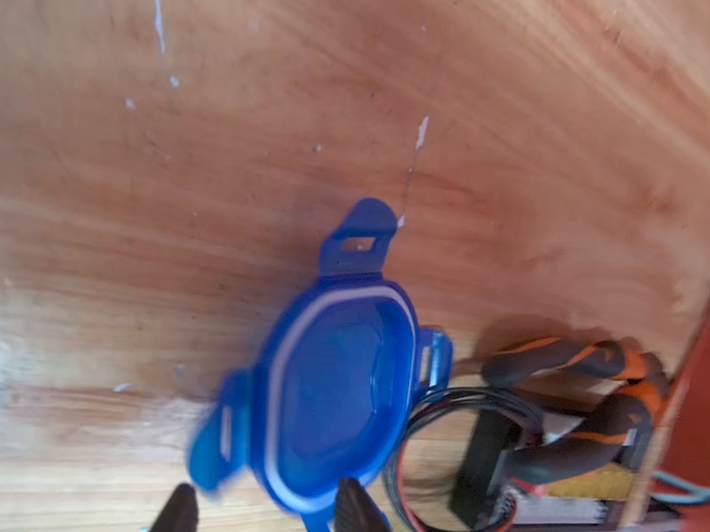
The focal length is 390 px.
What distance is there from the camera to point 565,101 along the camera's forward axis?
0.213m

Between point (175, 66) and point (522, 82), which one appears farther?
point (522, 82)

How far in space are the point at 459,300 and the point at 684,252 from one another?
193 mm

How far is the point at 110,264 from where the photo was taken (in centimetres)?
10.7

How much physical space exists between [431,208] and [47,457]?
6.55 inches

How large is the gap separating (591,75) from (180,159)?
202 millimetres

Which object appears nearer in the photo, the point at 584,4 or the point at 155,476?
the point at 155,476

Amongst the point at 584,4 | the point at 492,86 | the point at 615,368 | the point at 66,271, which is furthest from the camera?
the point at 615,368

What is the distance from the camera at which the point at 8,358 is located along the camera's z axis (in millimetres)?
94

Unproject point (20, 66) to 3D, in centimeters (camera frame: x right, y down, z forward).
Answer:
(-8.8, -5.0, 8.8)

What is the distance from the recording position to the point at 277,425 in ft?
0.393

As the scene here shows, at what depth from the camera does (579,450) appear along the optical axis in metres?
0.195

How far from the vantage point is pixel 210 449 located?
5.11 inches

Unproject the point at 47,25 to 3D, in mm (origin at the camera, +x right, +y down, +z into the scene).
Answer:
(-82, -60, 90)

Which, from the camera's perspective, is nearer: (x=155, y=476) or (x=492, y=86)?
(x=155, y=476)

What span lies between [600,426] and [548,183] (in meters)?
0.111

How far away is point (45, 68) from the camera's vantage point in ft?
0.298

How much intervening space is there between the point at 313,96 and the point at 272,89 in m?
0.015

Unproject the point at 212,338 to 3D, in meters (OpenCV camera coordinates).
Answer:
(-0.051, 0.024, 0.129)

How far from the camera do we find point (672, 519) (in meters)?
0.379

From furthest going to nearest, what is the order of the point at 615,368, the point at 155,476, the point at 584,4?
the point at 615,368 > the point at 584,4 > the point at 155,476

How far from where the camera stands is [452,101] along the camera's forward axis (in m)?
0.173

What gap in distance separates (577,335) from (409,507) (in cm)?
13.4
